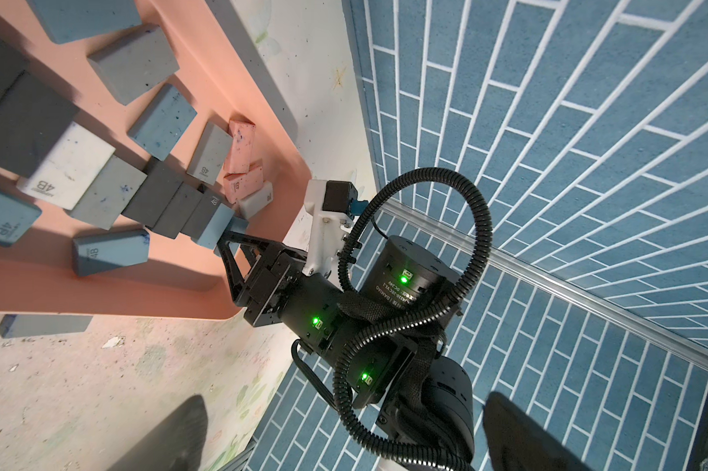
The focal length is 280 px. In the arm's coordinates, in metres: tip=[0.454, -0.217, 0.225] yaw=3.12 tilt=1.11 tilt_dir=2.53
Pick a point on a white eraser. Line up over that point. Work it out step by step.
White eraser: at (73, 163)
Where the gripper would land: (30, 176)
Gap right in the image ≈ 0.018 m
Gap up in the image ≈ -0.006 m (measured in the arm's xy plane; from this camera angle, the point appears above the landing spot)
Image right, in the arm's axes = (cos(yaw), sin(yaw)) = (cos(3.12), sin(3.12)) = (-1.000, 0.022)
Image up, in the arm's axes = (-sin(yaw), cos(yaw)) = (-0.022, -1.000)
Move = gap right · image right + gap up · image up = 0.018 · (-1.000, 0.022) + (-0.006) · (-0.022, -1.000) = (-0.018, 0.006) m
Target = tip + move = (0.454, -0.217) + (-0.018, 0.006) = (0.436, -0.211) m
Distance to move = √((-0.018)² + 0.006²) = 0.019 m
Lined up already (within 0.02 m)? 0.019 < 0.02, so yes
